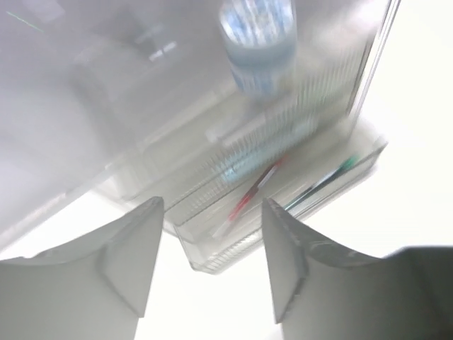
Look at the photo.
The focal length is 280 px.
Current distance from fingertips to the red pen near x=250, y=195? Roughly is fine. 0.22 m
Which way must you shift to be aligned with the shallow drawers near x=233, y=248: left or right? right
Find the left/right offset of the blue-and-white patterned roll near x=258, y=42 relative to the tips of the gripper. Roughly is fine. 0.04 m right
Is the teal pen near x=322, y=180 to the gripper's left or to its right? right
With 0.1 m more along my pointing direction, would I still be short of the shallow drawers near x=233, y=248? no
